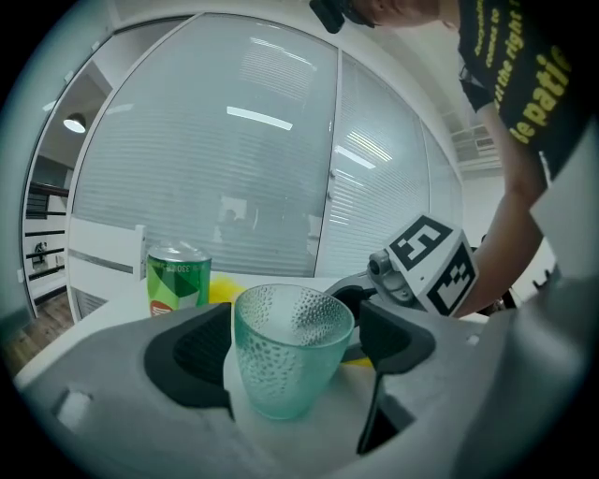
<question>What's nearer the camera in this picture, point x=380, y=125 or point x=416, y=260?</question>
<answer>Point x=416, y=260</answer>
<question>What depth would a depth sensor at the camera report for point x=328, y=189 in millimeters?</question>
<answer>567 millimeters</answer>
<question>For this image, determine the depth of point x=386, y=318. In millimeters, please.</question>
<answer>61 millimeters</answer>
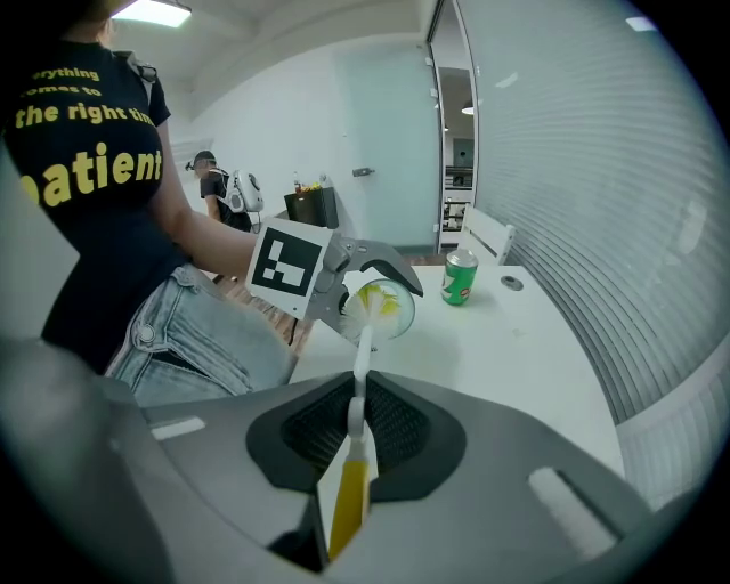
<question>What depth would a depth sensor at the camera report for point x=430, y=136 in millimeters?</question>
<answer>1330 millimeters</answer>
<question>For this image, determine the depth of point x=491, y=180. In millimeters, please.</question>
<answer>640 millimeters</answer>
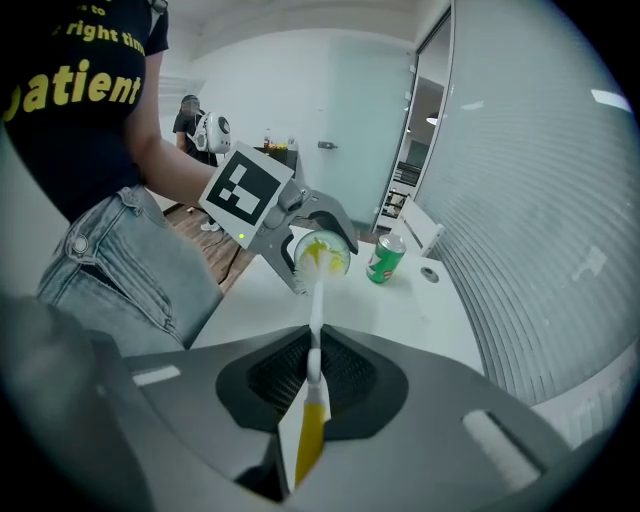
<question>What depth would a depth sensor at the camera report for point x=342, y=349 in millimeters?</question>
<answer>75 millimeters</answer>
<question>For this image, determine the depth of the cup at pixel x=322, y=252. In millimeters, please.</question>
<answer>181 millimeters</answer>
